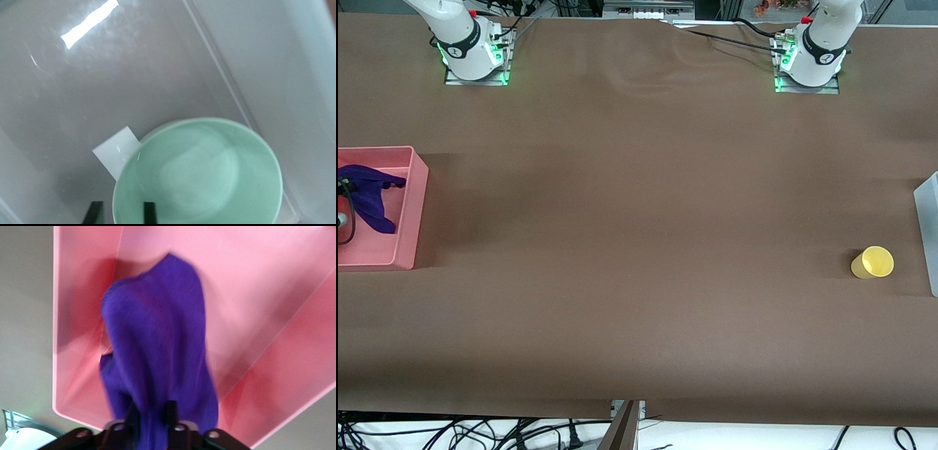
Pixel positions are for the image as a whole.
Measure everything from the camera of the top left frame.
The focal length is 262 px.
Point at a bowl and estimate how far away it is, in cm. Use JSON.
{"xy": [204, 183], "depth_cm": 22.8}
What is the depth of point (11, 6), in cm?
18.3
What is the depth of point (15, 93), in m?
0.20
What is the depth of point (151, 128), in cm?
21.6
